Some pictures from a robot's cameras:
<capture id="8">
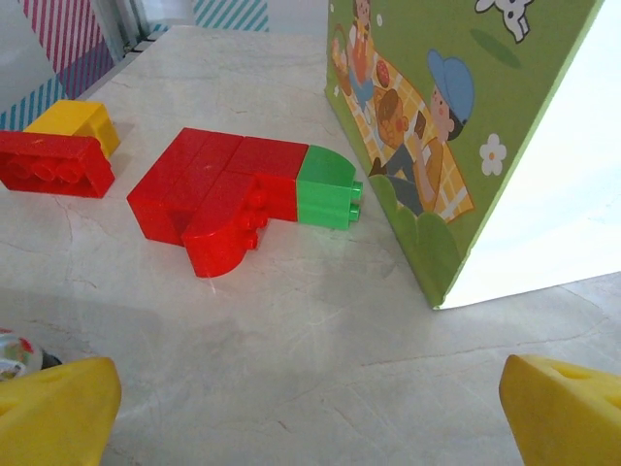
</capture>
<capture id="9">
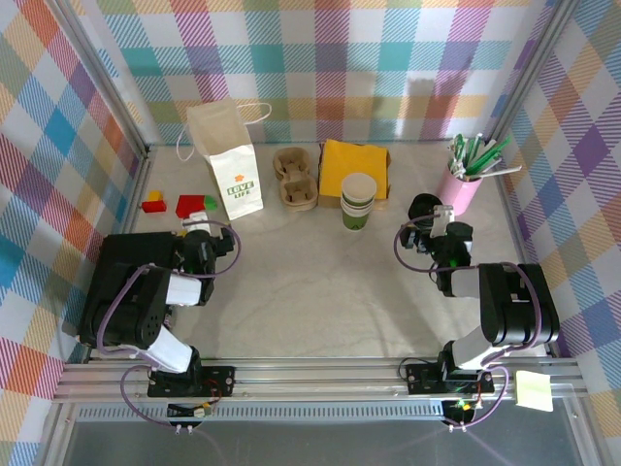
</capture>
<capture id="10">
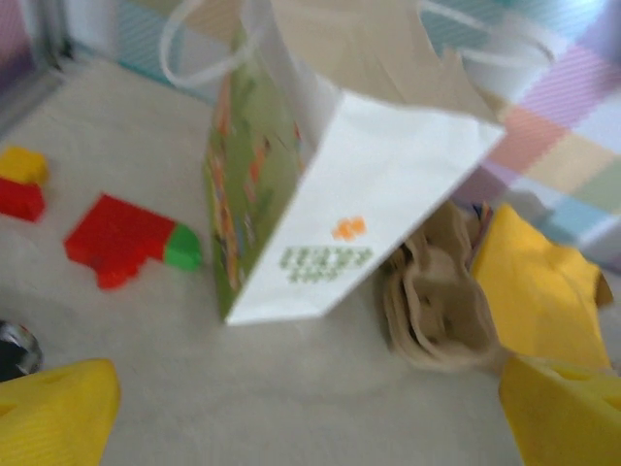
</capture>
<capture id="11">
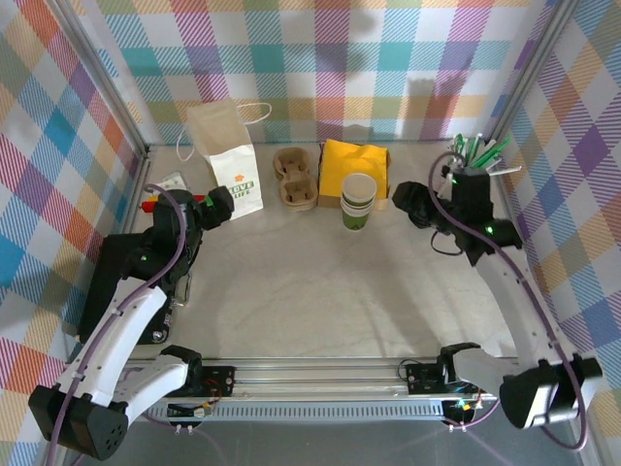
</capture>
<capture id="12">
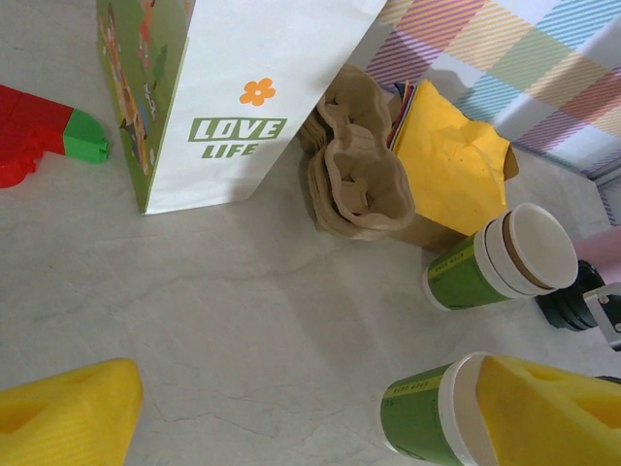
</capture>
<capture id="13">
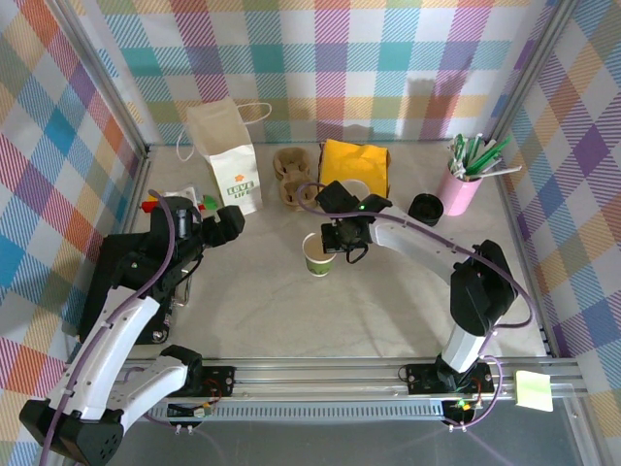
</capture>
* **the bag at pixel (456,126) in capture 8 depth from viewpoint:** 141 mm
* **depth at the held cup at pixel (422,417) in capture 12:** 294 mm
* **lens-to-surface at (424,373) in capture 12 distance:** 329 mm
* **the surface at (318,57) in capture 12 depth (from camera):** 245 mm
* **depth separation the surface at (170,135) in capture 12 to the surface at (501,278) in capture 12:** 107 mm
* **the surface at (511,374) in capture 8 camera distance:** 89 mm
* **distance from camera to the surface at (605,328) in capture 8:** 171 mm
